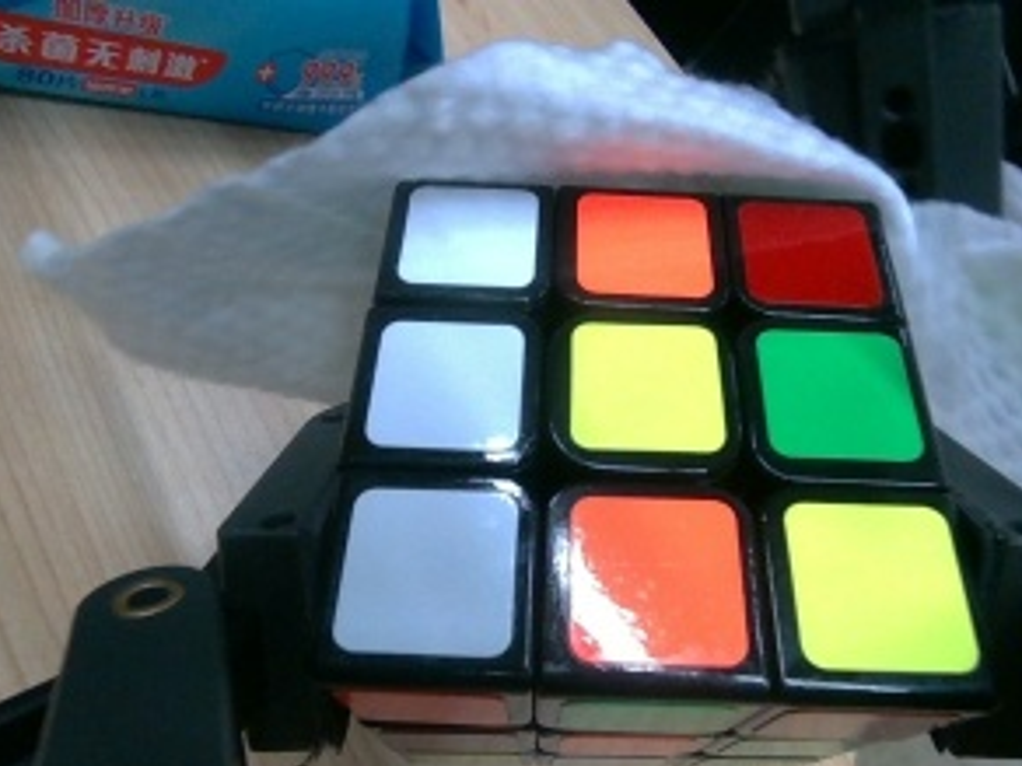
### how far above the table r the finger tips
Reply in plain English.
The tool tip's height over the table is 3.3 inches.

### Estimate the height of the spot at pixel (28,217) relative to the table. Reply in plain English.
Relative to the table, the height of the spot at pixel (28,217) is 0.0 inches.

